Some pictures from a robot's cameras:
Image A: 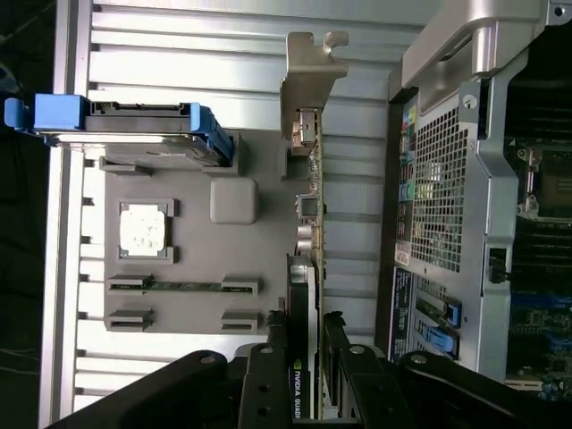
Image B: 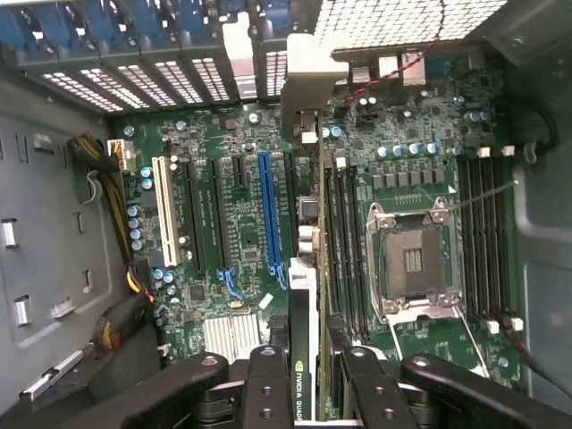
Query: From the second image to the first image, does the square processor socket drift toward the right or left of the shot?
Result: left
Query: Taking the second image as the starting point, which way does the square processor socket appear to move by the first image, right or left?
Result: left
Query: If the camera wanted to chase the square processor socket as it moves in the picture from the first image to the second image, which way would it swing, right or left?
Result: right
